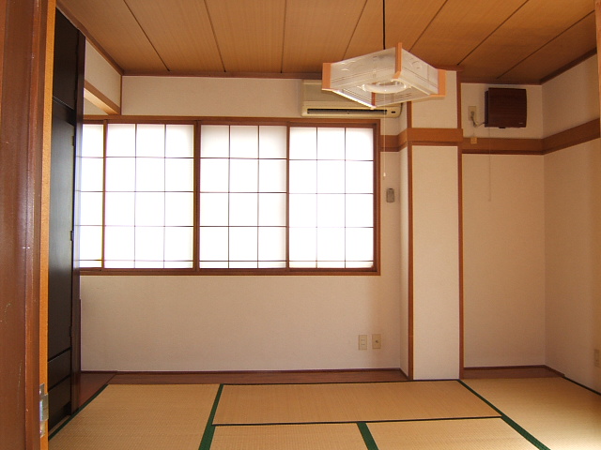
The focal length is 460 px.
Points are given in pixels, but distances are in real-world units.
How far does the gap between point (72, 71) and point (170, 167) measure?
55.3 inches

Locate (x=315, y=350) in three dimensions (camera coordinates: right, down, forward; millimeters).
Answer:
(139, 1201, 4414)

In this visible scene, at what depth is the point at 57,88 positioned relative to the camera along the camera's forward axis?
117 inches

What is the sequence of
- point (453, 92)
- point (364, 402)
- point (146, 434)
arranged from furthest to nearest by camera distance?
point (453, 92) → point (364, 402) → point (146, 434)

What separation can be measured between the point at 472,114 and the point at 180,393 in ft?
12.2

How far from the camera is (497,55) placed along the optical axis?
13.0ft

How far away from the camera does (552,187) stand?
14.7 feet

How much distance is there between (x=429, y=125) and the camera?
164 inches

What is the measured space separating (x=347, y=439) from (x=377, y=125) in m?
2.88

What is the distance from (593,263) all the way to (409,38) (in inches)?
95.9

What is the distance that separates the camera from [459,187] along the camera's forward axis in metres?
4.18

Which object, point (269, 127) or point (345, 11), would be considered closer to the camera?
point (345, 11)

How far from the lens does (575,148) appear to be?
4125mm

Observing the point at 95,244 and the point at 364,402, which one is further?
the point at 95,244

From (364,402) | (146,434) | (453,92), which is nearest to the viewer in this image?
(146,434)

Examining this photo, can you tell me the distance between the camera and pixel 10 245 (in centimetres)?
86

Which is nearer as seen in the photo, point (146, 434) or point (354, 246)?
point (146, 434)

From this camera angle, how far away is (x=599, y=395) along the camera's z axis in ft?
12.3

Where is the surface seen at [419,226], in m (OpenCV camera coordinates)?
(1.07, 0.01, 4.16)

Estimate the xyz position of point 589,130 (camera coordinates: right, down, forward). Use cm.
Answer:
(244, -80, 390)

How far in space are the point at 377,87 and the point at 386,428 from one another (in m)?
2.18

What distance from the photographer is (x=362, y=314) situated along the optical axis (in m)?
4.44

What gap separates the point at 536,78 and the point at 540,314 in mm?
2338
